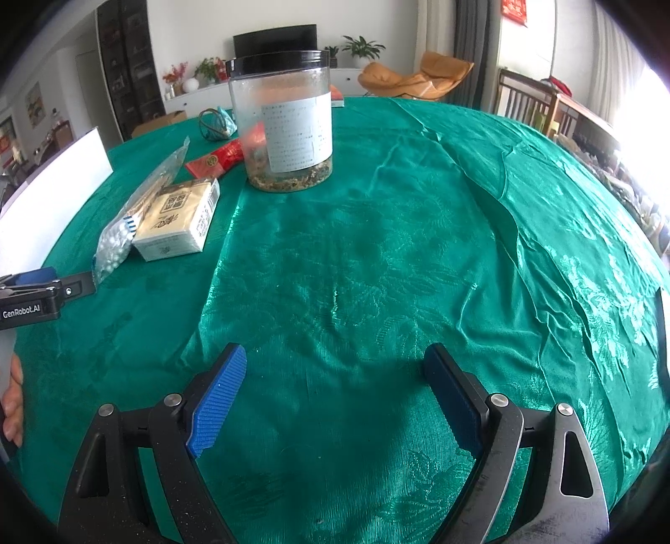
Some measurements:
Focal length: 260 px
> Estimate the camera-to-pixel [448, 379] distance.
8.4 cm
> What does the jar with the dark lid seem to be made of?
It seems to be made of clear plastic or glass.
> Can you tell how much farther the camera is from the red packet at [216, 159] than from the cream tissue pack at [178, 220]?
6.9 cm
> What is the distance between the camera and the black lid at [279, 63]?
13.3 cm
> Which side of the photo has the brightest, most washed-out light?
The right side
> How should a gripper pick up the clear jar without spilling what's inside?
Grip its sides and keep it upright
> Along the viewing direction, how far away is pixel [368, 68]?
163.4 cm
